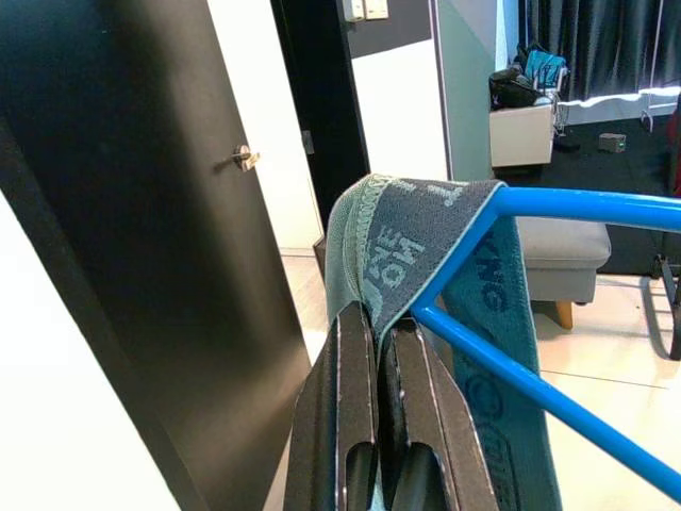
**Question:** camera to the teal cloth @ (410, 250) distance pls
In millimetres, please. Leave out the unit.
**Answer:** 95

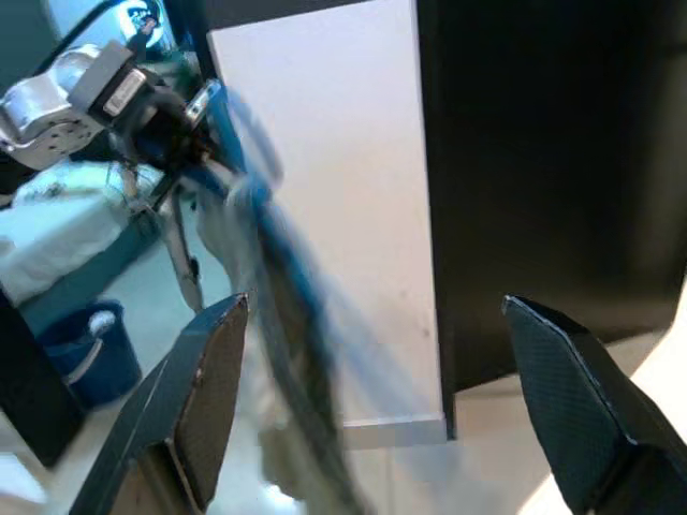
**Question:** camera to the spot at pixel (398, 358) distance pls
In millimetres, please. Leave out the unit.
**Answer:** 938

